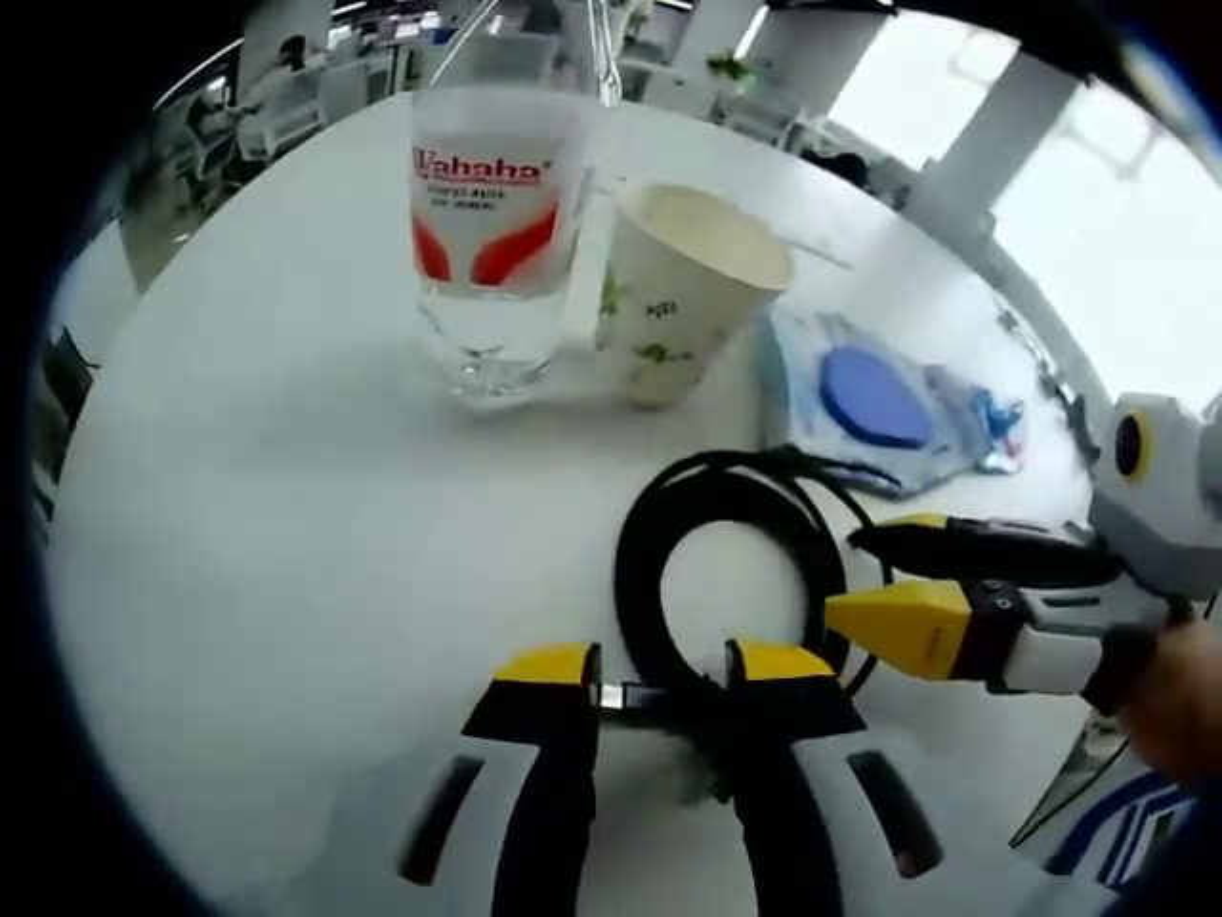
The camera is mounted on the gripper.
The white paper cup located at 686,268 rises 82 millimetres from the table.
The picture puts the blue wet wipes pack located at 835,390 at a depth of 210 millimetres.
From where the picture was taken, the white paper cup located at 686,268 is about 112 millimetres away.
